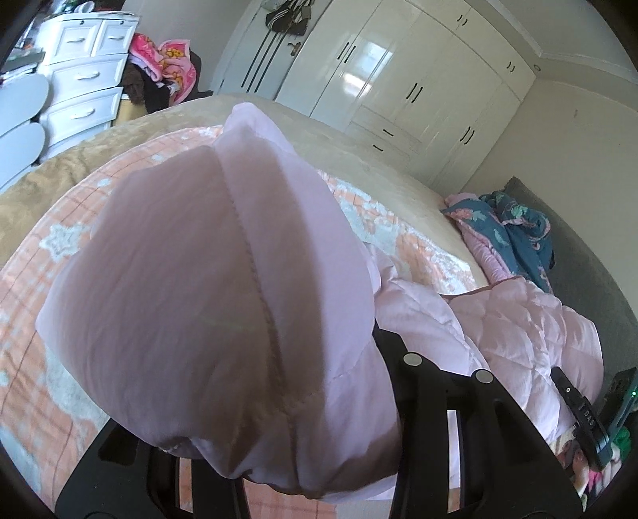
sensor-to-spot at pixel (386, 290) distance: 5 in
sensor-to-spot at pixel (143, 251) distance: 3 in
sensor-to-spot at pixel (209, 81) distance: 93 in
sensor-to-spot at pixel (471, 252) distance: 41 in
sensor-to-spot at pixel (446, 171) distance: 100 in
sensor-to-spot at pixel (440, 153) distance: 95 in
